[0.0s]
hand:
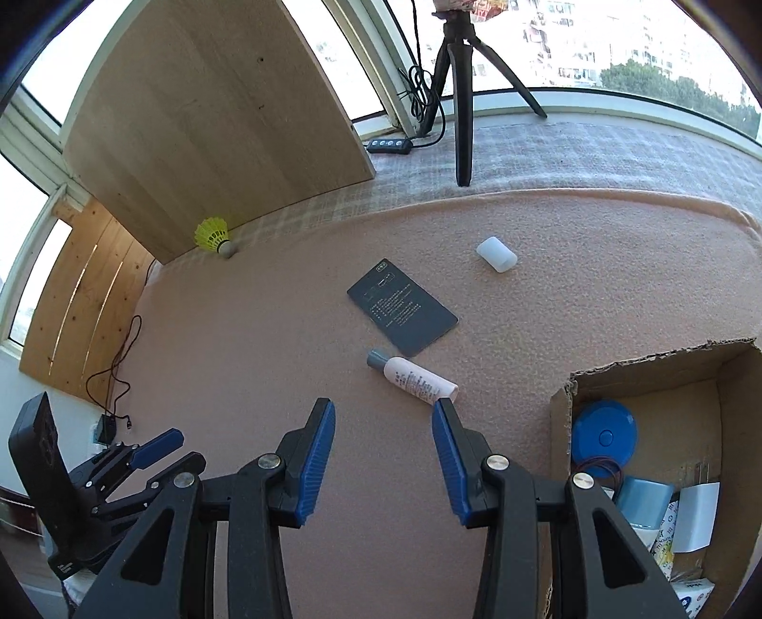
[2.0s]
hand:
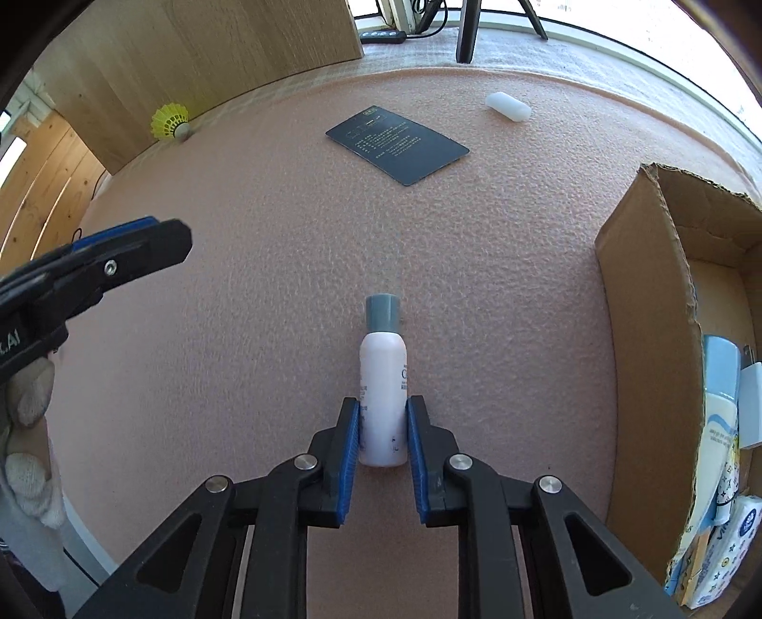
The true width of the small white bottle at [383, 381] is 1.9cm.
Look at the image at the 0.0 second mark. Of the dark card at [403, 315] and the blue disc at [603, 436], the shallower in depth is the blue disc.
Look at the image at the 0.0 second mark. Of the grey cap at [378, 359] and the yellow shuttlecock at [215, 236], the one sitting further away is the yellow shuttlecock.
